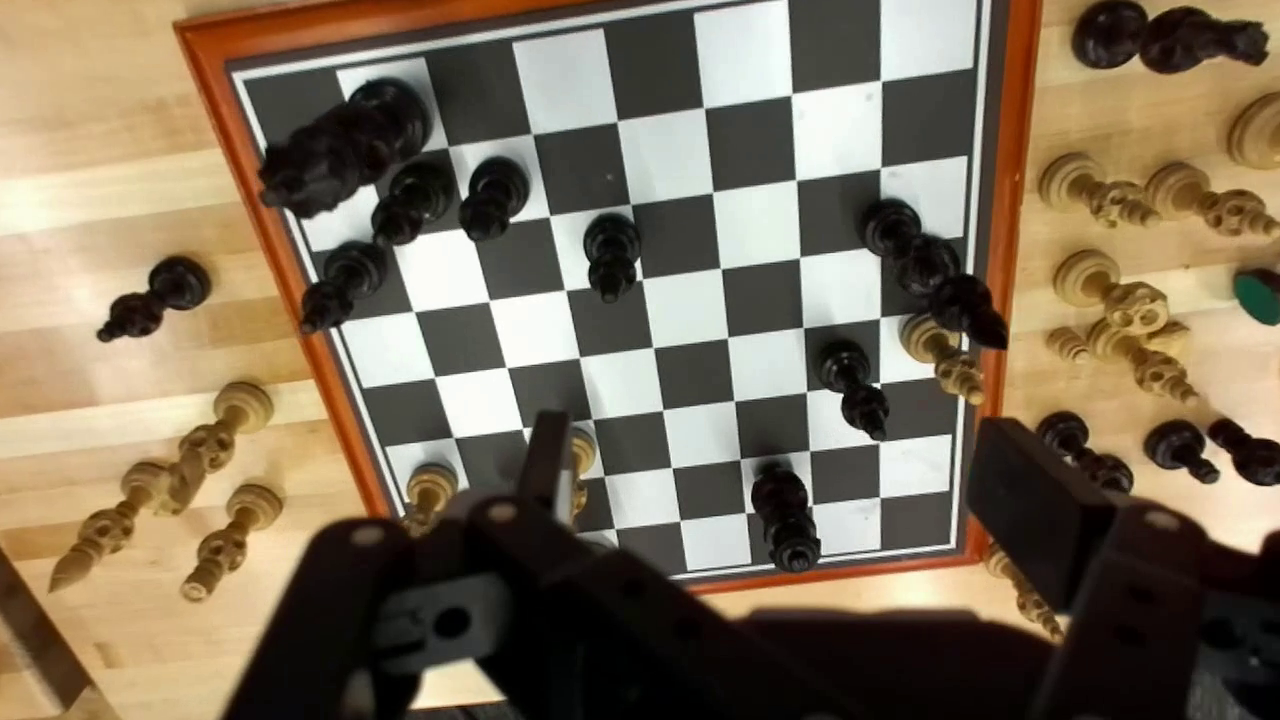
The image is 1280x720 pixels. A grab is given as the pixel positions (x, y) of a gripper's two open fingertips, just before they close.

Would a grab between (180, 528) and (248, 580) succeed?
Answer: Yes

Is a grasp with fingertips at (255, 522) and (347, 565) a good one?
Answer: No

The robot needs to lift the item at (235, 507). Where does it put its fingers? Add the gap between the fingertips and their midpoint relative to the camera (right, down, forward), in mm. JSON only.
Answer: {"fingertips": [[183, 537], [262, 564]], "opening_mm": 44, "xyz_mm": [-237, 108, 416]}

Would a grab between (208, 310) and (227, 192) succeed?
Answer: No

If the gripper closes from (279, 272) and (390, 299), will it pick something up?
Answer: Yes

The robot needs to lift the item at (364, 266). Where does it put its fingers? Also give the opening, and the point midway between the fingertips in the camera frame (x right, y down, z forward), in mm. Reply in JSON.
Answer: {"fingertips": [[331, 350], [355, 237]], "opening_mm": 59, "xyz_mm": [-136, -30, 332]}

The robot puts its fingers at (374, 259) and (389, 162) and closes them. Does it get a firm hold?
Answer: No

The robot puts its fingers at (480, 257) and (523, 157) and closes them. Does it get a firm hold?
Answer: Yes

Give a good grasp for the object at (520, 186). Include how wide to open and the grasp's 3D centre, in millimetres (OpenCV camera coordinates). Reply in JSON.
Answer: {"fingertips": [[453, 173], [535, 226]], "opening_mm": 42, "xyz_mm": [-65, -71, 324]}

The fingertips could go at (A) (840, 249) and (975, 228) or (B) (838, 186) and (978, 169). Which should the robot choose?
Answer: A

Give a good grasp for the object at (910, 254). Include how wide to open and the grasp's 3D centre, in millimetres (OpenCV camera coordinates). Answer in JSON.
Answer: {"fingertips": [[871, 309], [940, 185]], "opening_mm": 62, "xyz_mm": [118, -50, 331]}

